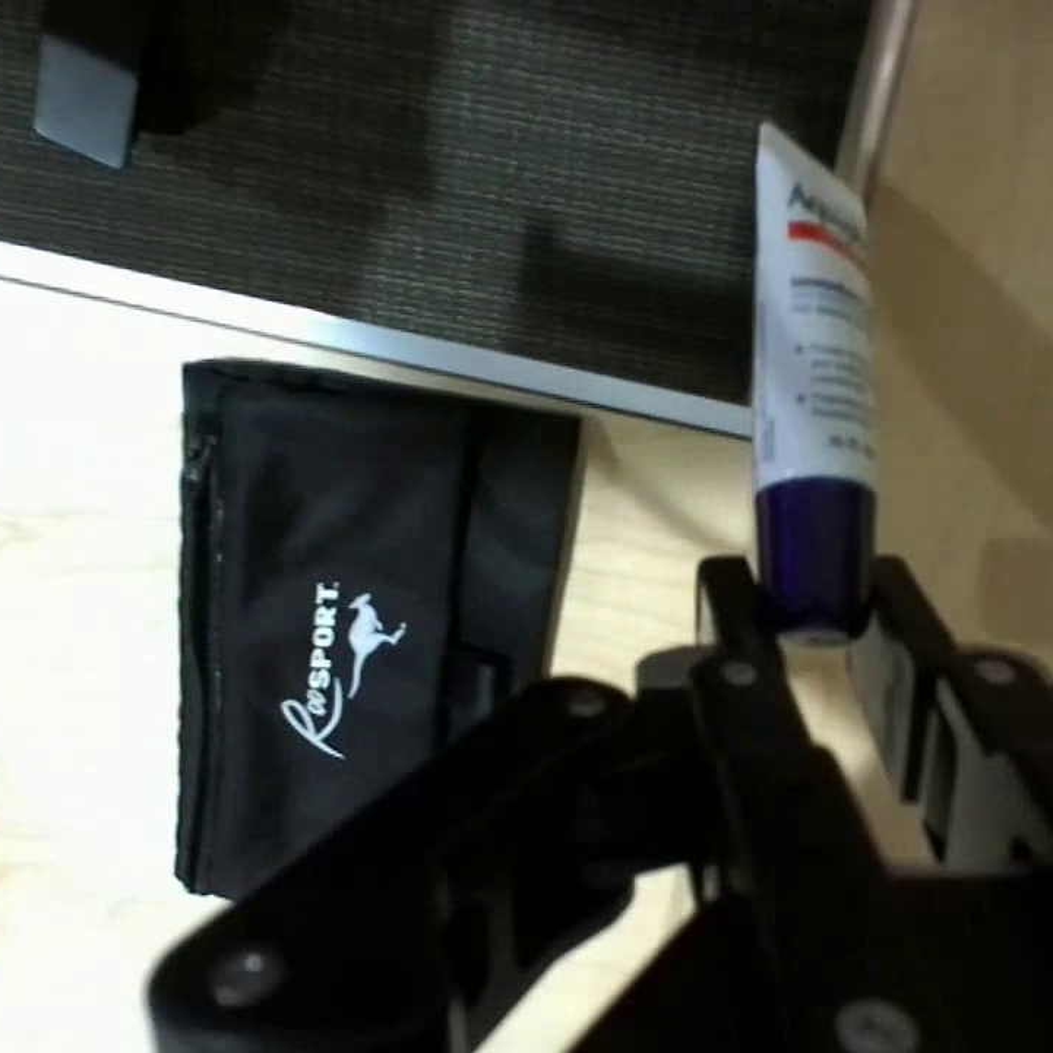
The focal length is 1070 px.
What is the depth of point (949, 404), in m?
0.21
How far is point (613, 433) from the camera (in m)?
0.29
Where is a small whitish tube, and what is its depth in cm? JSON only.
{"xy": [816, 455], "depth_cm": 15.0}
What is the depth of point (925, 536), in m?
0.22
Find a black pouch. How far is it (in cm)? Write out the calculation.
Pixel: (373, 492)
Endpoints: (182, 628), (551, 634)
Span in pixels = √((551 - 182)² + (634 - 628)²) = 369 px
Real span ≈ 10.0 cm
Depth = focal length · real span / span in pixels = 1070 · 10.0 / 369 = 29.0 cm
